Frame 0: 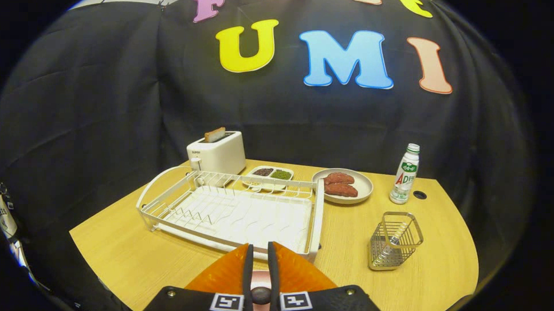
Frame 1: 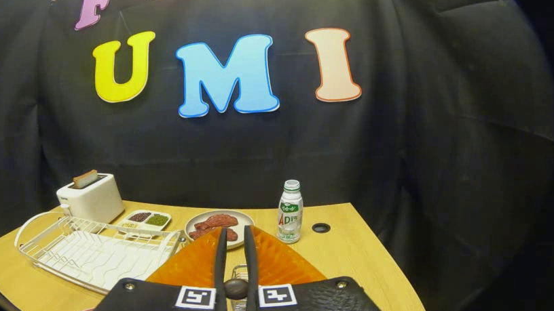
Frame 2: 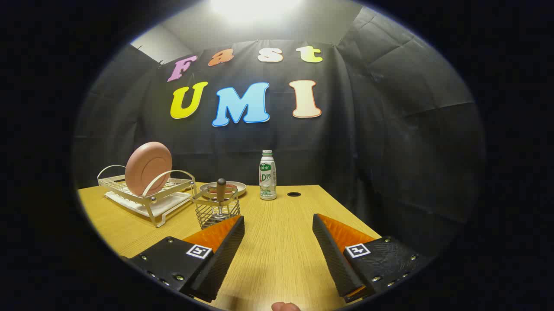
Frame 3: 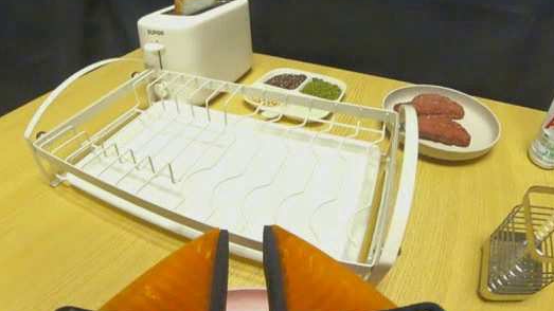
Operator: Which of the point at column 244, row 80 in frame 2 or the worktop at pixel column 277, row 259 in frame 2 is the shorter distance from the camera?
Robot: worktop at pixel column 277, row 259 in frame 2
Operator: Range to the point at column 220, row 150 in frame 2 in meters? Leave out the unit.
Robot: 0.74
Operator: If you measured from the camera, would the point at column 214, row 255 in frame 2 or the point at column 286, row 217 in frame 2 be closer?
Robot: point at column 214, row 255 in frame 2
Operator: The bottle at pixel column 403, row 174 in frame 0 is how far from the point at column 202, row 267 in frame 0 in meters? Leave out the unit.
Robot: 0.56
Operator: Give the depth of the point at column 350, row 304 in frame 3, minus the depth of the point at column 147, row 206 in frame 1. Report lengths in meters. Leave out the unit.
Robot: -0.63
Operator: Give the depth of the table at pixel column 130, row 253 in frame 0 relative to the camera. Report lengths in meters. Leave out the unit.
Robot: 0.27
